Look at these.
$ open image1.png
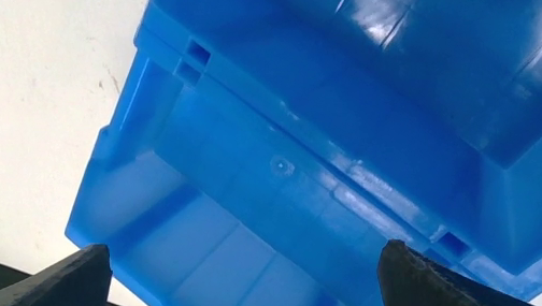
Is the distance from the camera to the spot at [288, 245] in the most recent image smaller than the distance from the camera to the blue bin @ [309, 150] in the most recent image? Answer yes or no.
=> No.
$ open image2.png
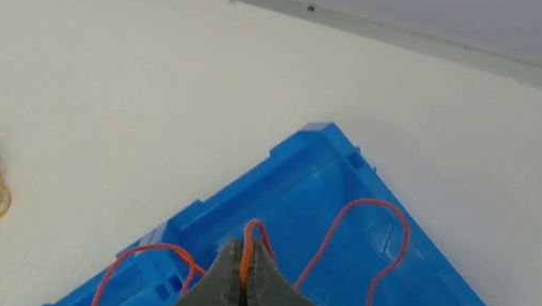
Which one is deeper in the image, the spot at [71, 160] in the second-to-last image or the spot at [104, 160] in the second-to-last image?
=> spot at [71, 160] in the second-to-last image
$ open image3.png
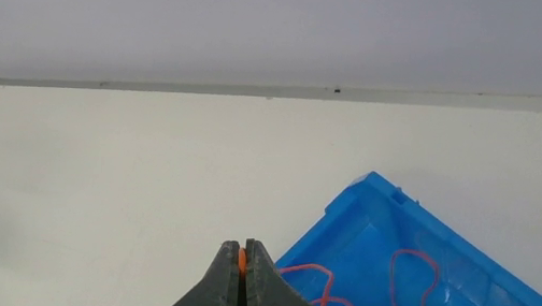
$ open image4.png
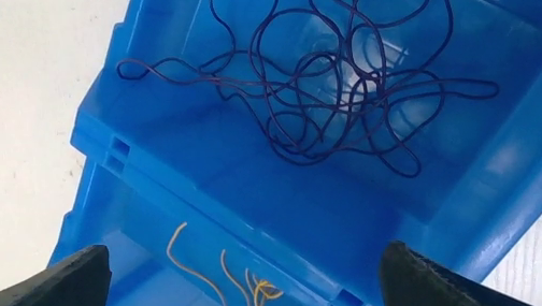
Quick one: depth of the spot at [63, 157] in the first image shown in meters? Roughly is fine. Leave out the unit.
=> 0.43
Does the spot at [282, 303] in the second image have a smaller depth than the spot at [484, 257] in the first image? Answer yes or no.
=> Yes.
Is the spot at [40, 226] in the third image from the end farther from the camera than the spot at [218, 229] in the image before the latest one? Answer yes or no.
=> No.
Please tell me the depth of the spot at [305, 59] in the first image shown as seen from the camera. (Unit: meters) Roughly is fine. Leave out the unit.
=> 0.25
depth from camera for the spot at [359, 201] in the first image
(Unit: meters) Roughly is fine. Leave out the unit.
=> 0.20
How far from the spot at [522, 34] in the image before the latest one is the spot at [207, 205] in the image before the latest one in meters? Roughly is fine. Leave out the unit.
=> 0.36
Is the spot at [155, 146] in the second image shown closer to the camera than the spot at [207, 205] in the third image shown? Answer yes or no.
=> Yes.
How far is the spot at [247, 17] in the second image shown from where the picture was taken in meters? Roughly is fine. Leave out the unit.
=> 0.51
